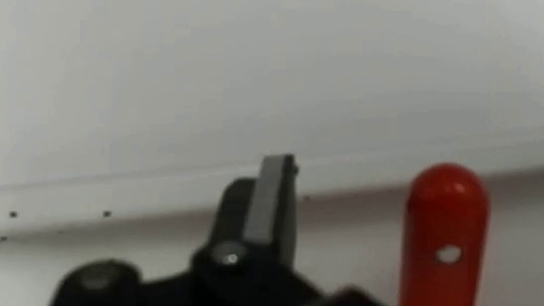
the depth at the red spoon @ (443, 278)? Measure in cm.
About 18.8 centimeters.

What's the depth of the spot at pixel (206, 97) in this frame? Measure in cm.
About 23.9 centimeters.

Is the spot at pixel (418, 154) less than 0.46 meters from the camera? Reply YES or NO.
YES.

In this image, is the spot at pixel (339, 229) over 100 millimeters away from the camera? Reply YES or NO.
YES.

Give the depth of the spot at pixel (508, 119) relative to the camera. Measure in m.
About 0.234 meters.

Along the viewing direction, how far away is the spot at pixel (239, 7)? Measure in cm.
About 23.8 centimeters.

